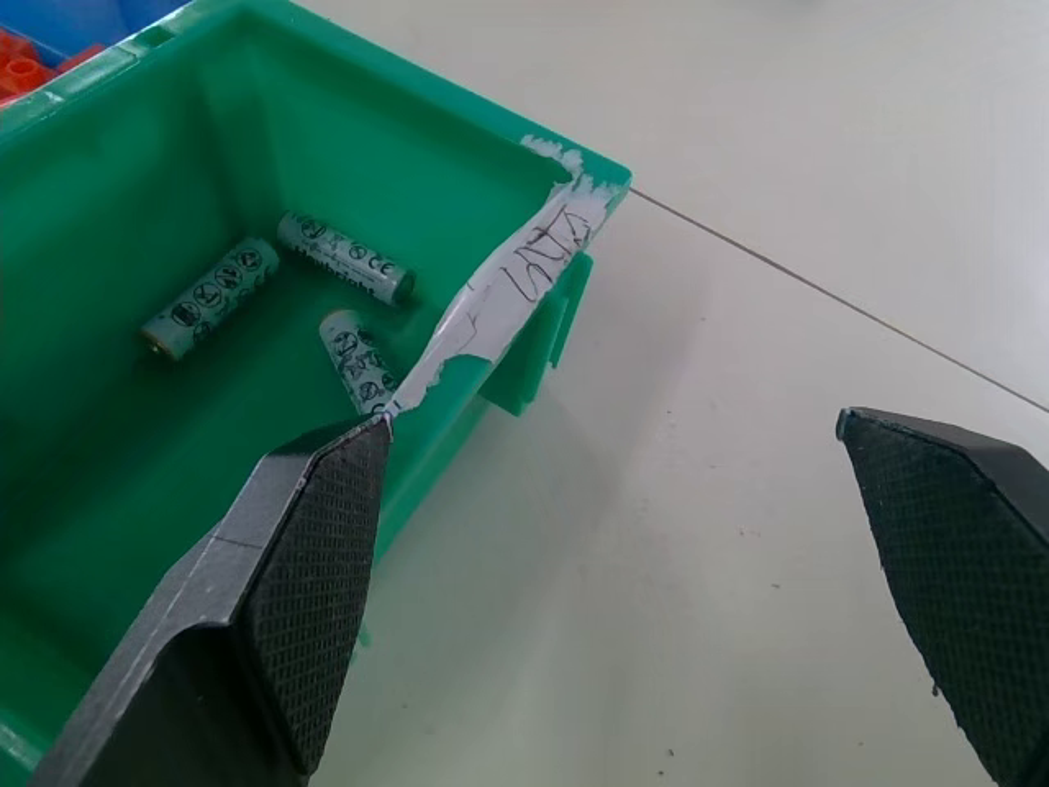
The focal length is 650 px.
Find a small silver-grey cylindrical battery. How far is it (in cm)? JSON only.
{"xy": [187, 320], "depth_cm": 20.7}
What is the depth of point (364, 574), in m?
0.087
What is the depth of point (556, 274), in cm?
15.5
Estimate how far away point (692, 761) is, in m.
0.165
